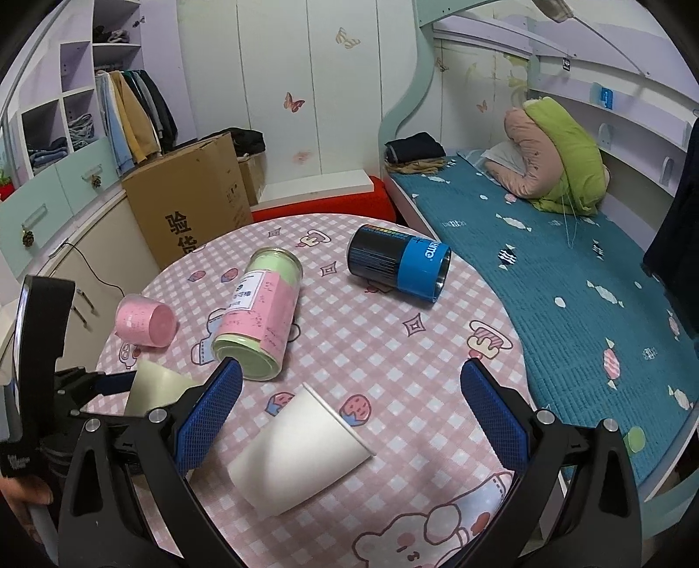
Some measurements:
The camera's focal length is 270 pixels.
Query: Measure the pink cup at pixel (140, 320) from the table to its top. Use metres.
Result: I'd say 0.061 m.
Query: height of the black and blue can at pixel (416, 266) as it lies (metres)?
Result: It stands 0.065 m high.
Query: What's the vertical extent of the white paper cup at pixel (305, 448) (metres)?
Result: I'd say 0.069 m.
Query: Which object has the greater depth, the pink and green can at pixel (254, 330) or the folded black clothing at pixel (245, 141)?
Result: The folded black clothing is farther.
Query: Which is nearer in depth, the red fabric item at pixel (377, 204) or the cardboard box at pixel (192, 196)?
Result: The cardboard box.
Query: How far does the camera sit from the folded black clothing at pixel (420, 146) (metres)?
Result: Roughly 1.331 m.
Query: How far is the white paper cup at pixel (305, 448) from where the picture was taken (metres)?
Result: That's 0.142 m.
